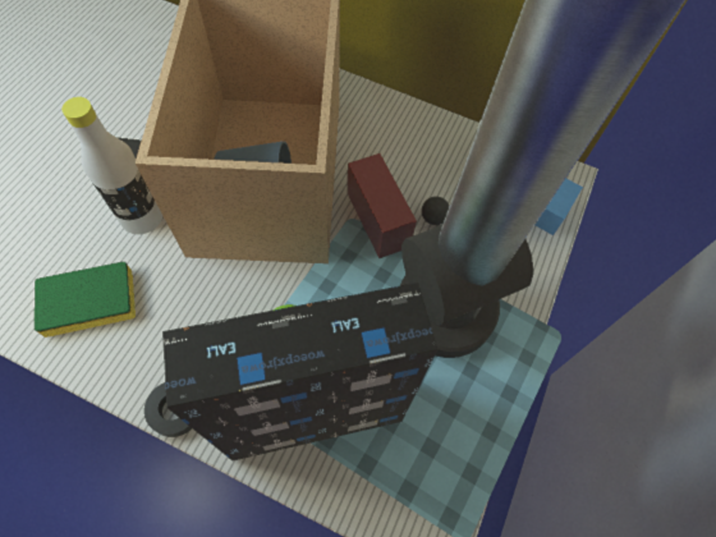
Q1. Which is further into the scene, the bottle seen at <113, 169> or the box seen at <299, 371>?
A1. the bottle

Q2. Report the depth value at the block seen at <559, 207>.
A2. 79.6 cm

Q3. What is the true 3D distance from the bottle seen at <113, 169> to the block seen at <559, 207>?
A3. 59.5 cm

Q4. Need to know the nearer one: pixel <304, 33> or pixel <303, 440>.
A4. pixel <303, 440>

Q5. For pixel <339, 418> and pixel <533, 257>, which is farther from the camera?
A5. pixel <533, 257>

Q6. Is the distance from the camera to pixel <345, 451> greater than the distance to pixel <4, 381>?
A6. no

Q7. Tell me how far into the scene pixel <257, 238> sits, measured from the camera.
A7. 73.9 cm

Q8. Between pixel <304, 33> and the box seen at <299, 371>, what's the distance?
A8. 54.5 cm

